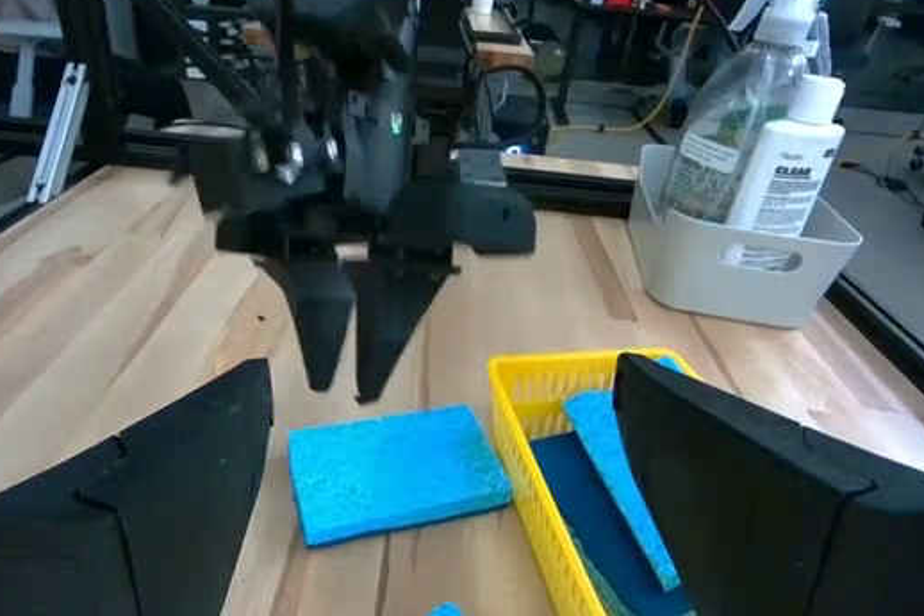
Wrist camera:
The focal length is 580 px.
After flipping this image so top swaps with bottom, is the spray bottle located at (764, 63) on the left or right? right
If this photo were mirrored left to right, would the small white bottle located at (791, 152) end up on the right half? no
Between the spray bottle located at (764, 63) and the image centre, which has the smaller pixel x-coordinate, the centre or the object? the centre
